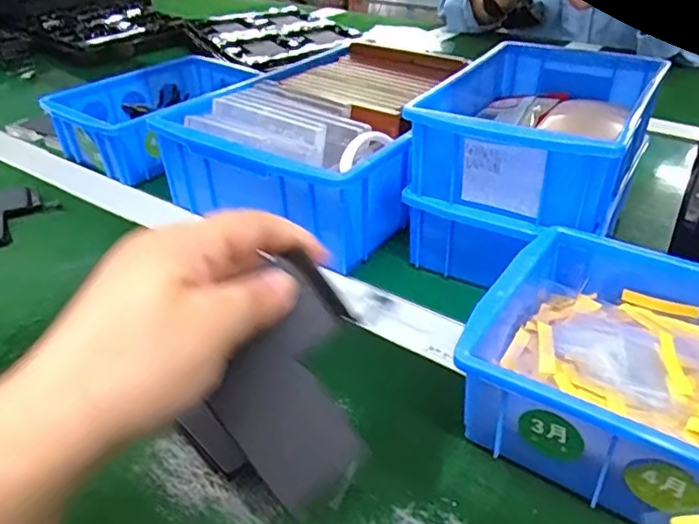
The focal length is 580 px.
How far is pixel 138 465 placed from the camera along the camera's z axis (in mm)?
290

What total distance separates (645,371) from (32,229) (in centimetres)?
48.2

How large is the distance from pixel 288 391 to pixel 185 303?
0.071 metres

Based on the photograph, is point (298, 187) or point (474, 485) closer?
point (474, 485)

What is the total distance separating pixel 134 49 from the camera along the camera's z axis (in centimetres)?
103.0

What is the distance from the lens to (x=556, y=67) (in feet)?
1.588

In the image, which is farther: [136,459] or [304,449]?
[136,459]

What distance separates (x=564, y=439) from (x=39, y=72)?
112.0 cm

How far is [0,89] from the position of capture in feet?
3.304

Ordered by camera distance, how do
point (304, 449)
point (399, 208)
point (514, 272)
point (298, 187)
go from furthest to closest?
point (399, 208) → point (298, 187) → point (514, 272) → point (304, 449)

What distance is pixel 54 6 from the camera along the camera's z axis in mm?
1136

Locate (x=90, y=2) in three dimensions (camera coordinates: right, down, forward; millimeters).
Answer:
(-515, -517, 1145)

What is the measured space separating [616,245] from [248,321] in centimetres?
22.2

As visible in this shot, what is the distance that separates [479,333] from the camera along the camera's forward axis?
0.901ft

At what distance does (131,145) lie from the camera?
1.753 ft

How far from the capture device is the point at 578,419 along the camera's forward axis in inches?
9.49

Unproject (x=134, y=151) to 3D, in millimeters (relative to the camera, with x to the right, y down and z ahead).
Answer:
(-201, -104, 538)

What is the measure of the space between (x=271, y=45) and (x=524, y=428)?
75.8 cm

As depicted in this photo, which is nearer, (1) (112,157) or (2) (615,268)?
(2) (615,268)

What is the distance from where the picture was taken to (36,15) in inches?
43.99

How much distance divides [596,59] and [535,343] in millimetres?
280

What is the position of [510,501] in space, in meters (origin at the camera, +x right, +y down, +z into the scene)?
(0.075, 0.112, 0.269)

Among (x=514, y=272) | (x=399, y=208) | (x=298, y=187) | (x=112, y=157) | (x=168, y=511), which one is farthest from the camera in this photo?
(x=112, y=157)
